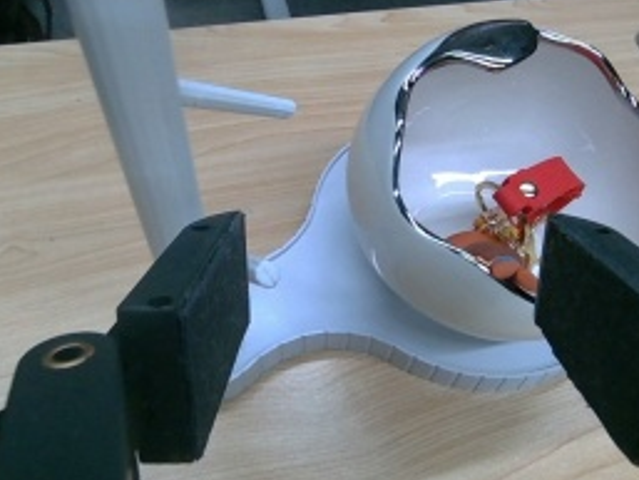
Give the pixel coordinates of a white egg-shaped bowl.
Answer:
(513, 157)

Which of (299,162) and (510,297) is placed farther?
(299,162)

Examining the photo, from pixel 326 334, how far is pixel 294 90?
0.183 m

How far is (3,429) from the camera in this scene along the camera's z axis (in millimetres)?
56

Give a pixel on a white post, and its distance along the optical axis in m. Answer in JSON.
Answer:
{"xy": [128, 83], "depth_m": 0.126}

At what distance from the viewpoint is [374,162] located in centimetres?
19.6

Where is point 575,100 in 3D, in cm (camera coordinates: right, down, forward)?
(11.9, -6.4, 24.2)

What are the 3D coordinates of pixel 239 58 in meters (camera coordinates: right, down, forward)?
(-0.055, -0.126, 0.372)

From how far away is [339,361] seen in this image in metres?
0.248

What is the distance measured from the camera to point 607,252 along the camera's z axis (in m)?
0.084

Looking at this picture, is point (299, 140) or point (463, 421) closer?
point (463, 421)

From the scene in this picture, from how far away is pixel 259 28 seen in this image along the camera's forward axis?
1.292ft

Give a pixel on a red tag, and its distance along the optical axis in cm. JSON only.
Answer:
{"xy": [540, 187], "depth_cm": 21.1}

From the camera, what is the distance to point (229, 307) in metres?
0.091

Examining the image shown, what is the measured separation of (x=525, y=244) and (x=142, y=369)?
0.182 m

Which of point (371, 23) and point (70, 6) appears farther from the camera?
point (371, 23)

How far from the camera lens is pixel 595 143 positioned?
0.244 metres

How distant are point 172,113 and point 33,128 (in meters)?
0.227

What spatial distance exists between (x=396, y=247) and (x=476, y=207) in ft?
0.271

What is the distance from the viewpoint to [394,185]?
185 millimetres
